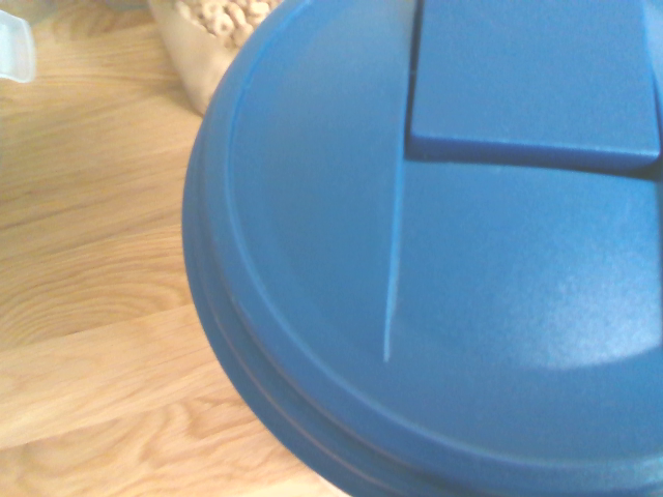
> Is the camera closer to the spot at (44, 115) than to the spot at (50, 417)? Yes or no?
no
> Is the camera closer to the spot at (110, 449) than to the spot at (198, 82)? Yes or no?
yes
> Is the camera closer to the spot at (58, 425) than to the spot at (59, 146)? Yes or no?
yes
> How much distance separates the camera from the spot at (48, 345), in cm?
31.5 centimeters
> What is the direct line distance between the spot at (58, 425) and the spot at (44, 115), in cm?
17.7 centimeters
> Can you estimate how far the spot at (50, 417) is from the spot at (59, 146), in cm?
15.1 centimeters
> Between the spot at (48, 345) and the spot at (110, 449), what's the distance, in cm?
6.2 centimeters
